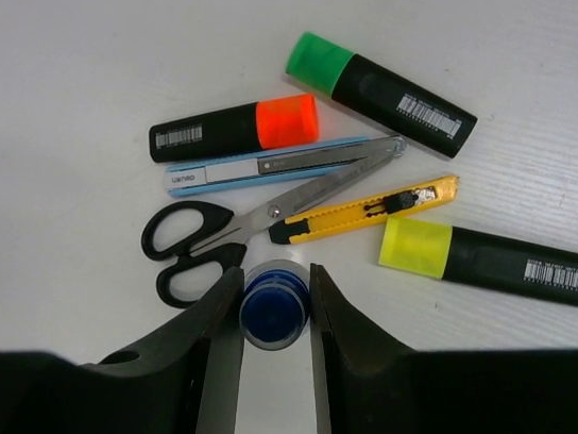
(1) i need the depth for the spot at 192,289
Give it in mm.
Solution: 254 millimeters
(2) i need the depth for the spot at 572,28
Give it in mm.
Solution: 209 millimeters
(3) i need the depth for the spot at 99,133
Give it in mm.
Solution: 283 millimeters
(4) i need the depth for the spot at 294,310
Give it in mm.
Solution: 115 millimeters
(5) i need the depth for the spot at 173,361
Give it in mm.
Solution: 69 millimeters
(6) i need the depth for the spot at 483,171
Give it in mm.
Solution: 215 millimeters
